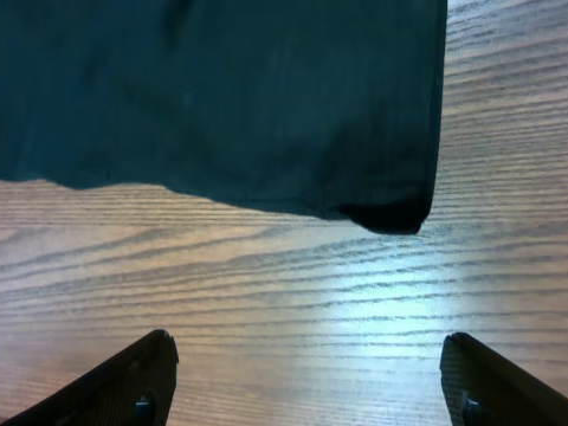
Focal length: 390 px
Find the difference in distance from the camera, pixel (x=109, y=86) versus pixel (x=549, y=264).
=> 1.4 inches
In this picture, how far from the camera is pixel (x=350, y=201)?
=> 7.1 inches
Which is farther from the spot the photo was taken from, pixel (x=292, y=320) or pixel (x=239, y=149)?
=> pixel (x=292, y=320)
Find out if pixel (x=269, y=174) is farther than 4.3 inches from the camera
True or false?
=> true
